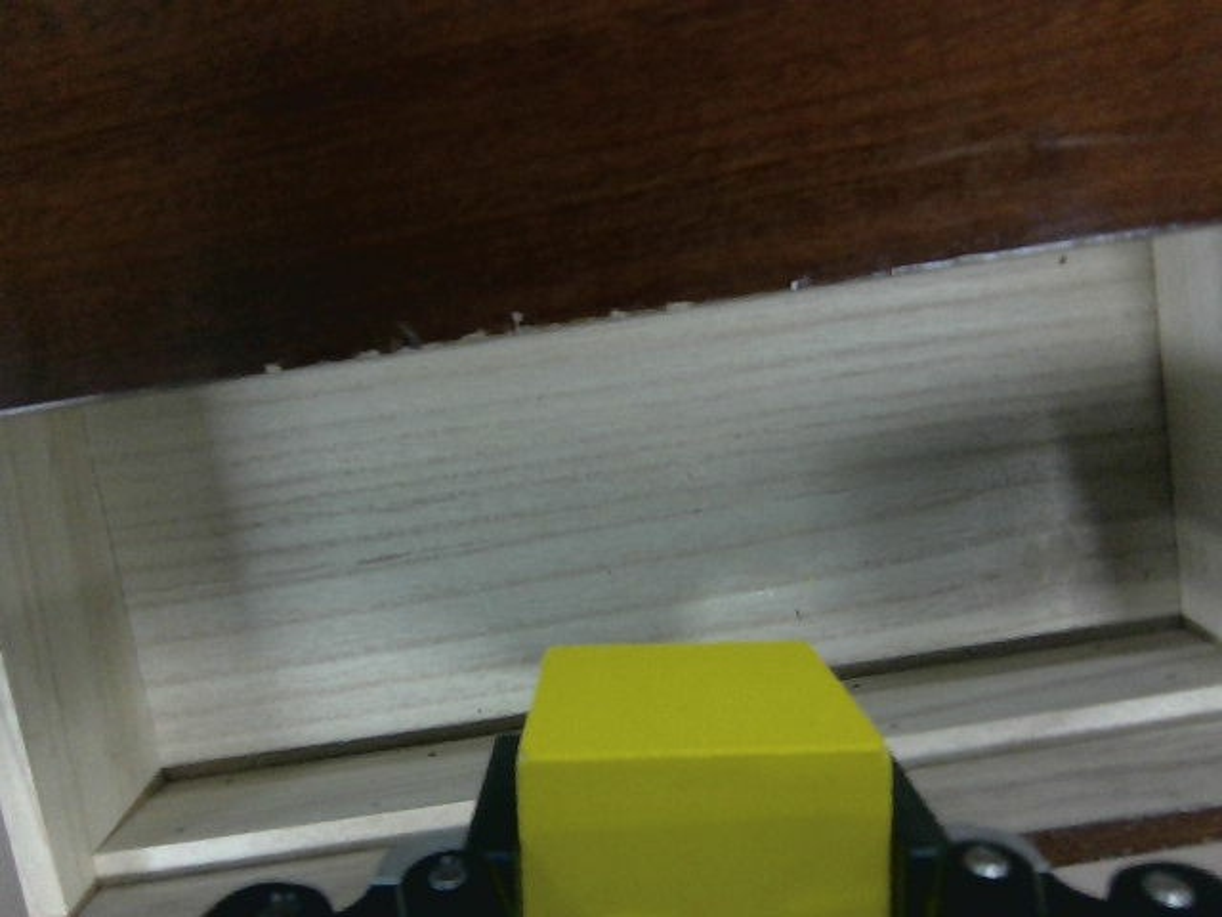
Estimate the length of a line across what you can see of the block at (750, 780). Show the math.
Physical size ≈ 5.4 cm
Opposite edges: (518, 780), (890, 780)
Size in the image = 890 - 518 = 372 px
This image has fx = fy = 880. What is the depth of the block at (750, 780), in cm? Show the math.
Distance from the camera = focal length × physical size / size in the image = 880 × 5.4 / 372 = 12.8 cm
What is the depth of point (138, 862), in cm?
23.1
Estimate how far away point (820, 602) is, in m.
0.255
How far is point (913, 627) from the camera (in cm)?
25.6
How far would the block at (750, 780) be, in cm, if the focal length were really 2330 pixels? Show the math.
Distance from the camera = focal length × physical size / size in the image = 2330 × 5.4 / 372 = 33.8 cm
